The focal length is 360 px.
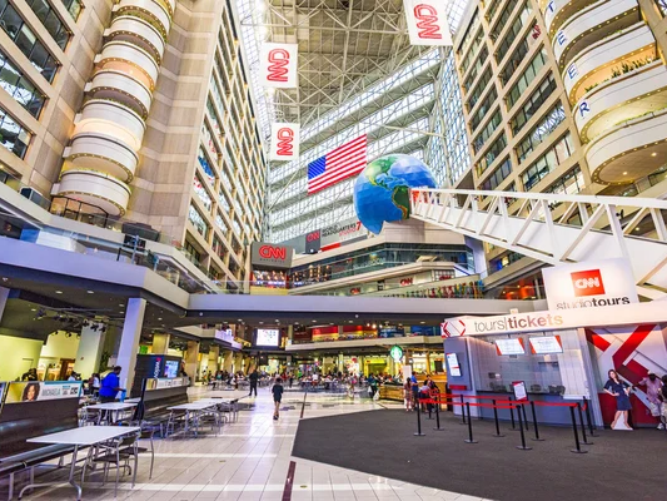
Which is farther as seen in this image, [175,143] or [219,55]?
[219,55]

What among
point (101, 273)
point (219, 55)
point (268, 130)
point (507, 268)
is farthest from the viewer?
point (268, 130)

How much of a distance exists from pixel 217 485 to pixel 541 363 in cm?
1118

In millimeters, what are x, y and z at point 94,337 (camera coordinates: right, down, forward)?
(-15480, 5627, 23395)

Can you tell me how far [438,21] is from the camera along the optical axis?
18.4 meters

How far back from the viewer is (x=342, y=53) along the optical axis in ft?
164

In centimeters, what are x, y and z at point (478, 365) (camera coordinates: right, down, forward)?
(549, 434, 1389)

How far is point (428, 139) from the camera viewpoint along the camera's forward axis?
2256 inches

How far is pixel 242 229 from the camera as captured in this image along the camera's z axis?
1910 inches

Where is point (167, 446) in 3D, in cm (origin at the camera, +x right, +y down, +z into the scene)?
(-389, 457, 846)

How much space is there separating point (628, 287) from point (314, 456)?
289 inches

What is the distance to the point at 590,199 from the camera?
6493 mm

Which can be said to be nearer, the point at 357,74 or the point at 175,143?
the point at 175,143

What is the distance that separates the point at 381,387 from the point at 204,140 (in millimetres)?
24229

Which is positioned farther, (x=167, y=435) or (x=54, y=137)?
(x=54, y=137)

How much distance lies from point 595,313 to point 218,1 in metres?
38.9

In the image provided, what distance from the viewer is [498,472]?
6055 millimetres

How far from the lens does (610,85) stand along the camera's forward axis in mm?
17231

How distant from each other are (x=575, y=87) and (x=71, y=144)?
2968 cm

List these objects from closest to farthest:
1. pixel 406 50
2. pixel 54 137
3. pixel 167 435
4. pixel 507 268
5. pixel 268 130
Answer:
pixel 167 435, pixel 54 137, pixel 507 268, pixel 406 50, pixel 268 130

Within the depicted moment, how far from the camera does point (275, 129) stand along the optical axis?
28.6m

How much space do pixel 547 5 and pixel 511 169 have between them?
1115cm

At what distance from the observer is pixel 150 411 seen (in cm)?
1148
